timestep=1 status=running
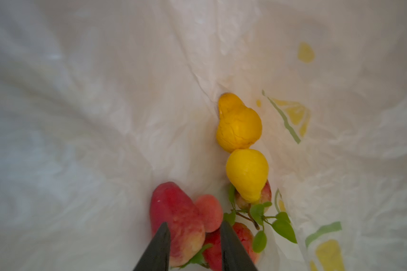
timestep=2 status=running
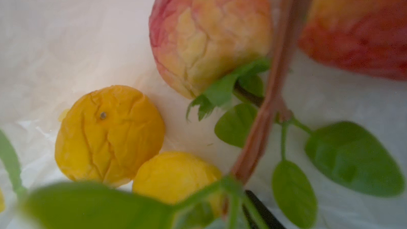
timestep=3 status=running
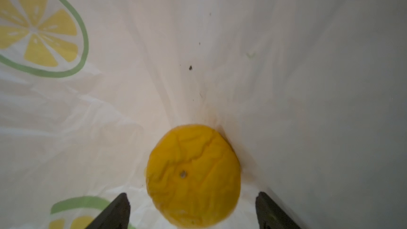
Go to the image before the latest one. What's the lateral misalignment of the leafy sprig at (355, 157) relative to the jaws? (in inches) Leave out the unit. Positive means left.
-3
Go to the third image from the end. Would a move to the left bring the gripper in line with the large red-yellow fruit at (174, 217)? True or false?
True
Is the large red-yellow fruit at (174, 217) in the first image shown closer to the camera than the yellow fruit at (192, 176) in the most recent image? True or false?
False
